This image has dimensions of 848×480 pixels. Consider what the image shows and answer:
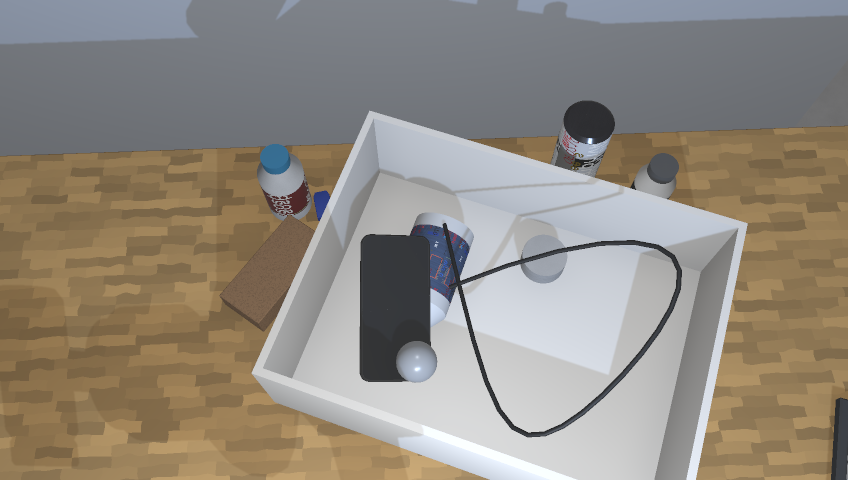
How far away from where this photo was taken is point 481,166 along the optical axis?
837 millimetres

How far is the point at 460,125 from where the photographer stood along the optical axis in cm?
158.5

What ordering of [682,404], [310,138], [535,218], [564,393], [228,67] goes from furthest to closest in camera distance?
[310,138]
[228,67]
[535,218]
[564,393]
[682,404]

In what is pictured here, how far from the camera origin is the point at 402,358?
742 millimetres

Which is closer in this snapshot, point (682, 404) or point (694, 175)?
point (682, 404)

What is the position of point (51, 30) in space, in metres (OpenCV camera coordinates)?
(-0.607, -0.341, 1.276)

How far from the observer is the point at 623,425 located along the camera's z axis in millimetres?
809

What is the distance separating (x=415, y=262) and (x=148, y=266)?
318 millimetres

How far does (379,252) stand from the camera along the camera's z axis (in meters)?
0.787

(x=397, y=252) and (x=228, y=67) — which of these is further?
(x=228, y=67)

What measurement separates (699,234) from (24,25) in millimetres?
1088

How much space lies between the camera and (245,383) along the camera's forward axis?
2.728 feet

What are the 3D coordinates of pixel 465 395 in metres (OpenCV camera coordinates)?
(0.044, 0.163, 0.822)

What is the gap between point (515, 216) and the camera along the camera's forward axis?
907 mm

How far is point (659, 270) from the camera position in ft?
2.883

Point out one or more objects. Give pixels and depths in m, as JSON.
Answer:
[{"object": "cylinder", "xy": [546, 265], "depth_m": 0.857}, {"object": "phone", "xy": [392, 301], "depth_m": 0.781}]

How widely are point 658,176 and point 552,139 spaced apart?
0.173 metres

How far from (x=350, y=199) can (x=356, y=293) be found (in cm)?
10.8
